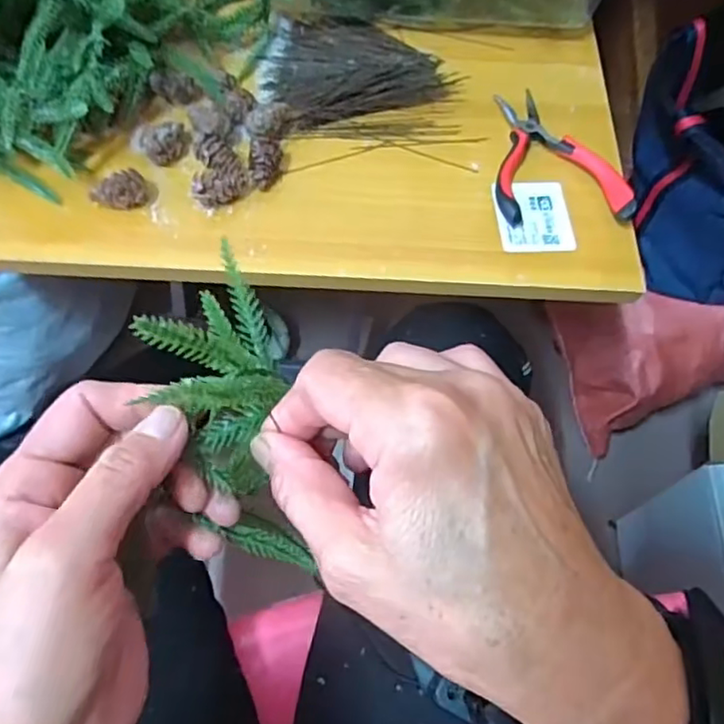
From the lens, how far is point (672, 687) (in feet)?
0.57

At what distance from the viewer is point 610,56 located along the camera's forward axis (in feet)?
3.15

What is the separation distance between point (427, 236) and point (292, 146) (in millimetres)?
119

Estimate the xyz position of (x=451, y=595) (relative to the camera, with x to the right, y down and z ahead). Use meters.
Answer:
(0.023, 0.060, 0.161)

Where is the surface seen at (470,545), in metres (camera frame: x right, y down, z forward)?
(0.028, 0.047, 0.161)

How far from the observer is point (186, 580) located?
0.44 metres

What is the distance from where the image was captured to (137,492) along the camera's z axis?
7.78 inches

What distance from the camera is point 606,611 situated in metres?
0.17

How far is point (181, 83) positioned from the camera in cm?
45.6

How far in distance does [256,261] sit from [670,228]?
1.632 ft

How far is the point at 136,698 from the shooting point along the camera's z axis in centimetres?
21.1

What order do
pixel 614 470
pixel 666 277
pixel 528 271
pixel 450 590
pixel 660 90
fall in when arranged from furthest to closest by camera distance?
pixel 614 470 → pixel 666 277 → pixel 660 90 → pixel 528 271 → pixel 450 590

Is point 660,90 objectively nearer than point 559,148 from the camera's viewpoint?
No

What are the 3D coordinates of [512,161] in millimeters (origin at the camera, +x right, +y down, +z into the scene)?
(105, -140, 443)

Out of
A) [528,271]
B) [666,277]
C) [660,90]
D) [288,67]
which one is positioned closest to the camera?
[528,271]

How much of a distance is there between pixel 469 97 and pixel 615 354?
1.401 ft

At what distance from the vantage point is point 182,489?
0.732 feet

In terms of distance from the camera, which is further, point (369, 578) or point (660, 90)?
point (660, 90)

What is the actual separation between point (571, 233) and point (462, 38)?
20.7 cm

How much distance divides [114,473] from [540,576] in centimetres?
12.8

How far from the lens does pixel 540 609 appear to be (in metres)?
0.16

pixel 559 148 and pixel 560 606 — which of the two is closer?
pixel 560 606

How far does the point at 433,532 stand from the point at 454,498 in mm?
10
